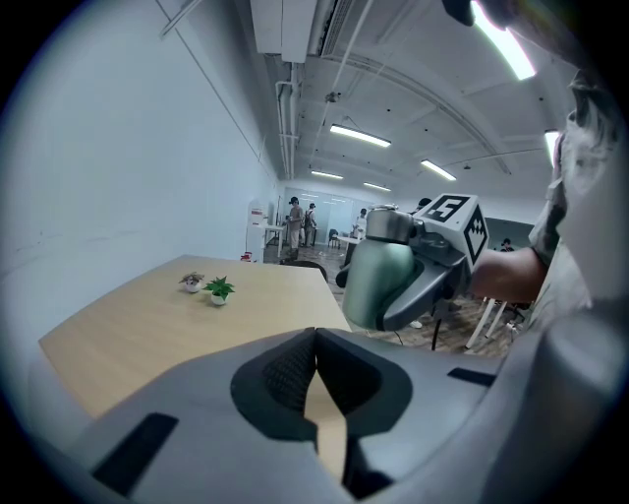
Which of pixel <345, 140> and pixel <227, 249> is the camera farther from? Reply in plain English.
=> Pixel <345, 140> is the farther one.
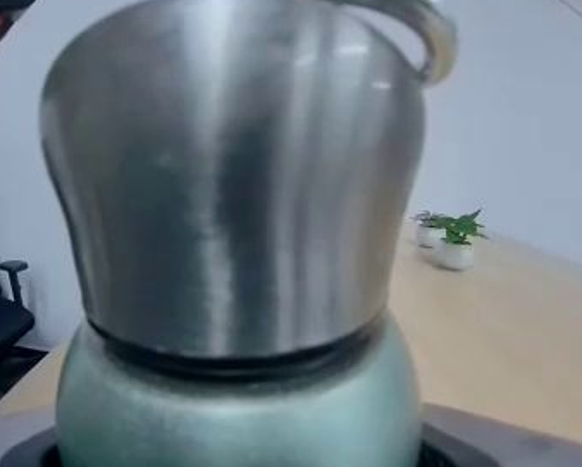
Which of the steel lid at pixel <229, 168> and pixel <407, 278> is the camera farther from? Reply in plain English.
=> Pixel <407, 278> is the farther one.
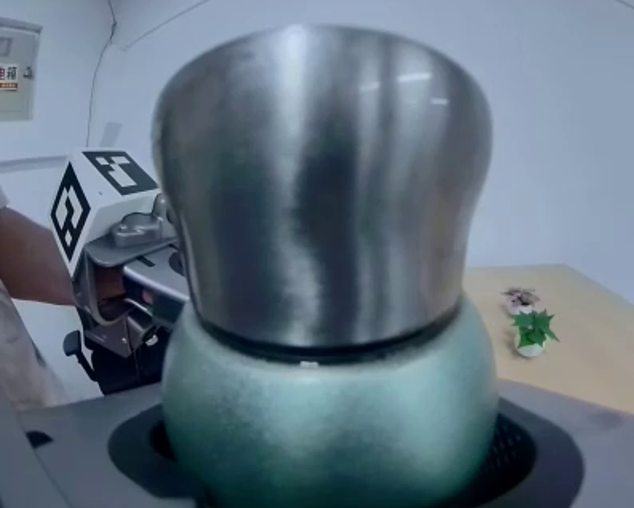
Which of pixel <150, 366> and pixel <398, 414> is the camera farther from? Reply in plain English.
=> Pixel <150, 366> is the farther one.
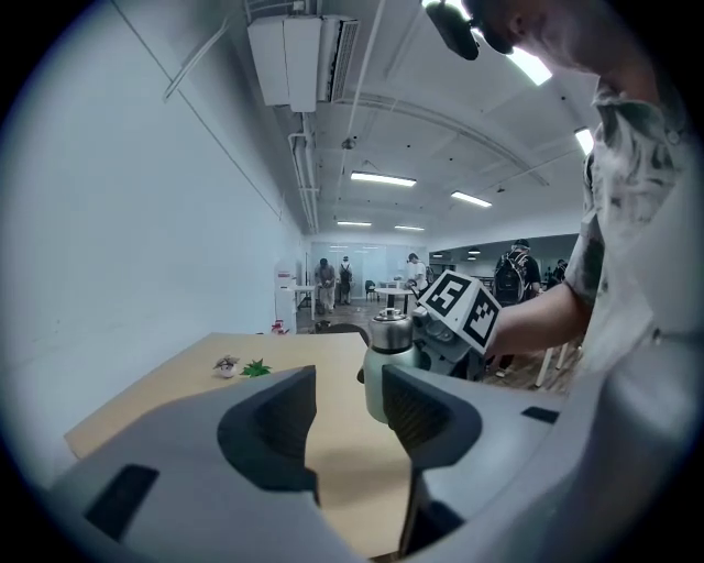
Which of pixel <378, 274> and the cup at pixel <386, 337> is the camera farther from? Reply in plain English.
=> Pixel <378, 274> is the farther one.
